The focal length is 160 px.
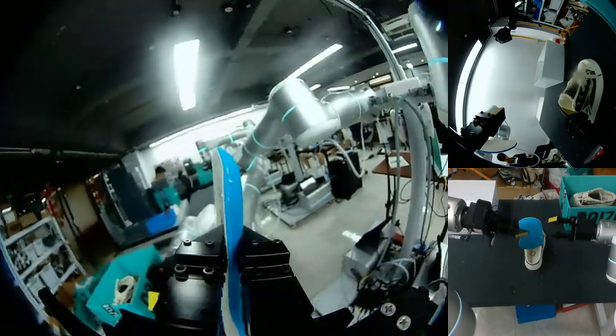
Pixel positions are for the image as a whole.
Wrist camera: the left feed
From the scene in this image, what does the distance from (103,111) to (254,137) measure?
355.0cm

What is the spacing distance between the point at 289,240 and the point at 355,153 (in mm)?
1382

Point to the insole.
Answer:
(231, 211)

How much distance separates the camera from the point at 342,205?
1556 mm

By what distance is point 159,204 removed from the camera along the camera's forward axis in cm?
196.0

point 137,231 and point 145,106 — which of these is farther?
point 145,106

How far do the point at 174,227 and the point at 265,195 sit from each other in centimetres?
207.9

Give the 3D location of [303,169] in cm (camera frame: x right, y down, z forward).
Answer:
(106.9, 1.9, 197.5)

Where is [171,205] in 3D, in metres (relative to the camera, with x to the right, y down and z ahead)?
(-0.682, 0.480, 1.971)

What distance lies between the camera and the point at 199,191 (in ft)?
7.959

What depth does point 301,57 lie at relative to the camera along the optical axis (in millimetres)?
2859

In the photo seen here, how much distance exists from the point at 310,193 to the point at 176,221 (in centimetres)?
156.1

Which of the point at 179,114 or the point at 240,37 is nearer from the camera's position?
the point at 240,37

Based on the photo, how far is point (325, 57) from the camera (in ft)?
7.728

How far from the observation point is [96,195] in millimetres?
3215

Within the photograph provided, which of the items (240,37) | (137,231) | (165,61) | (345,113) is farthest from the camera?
(165,61)

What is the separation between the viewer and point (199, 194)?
7.208 feet

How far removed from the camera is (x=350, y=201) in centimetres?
154.6
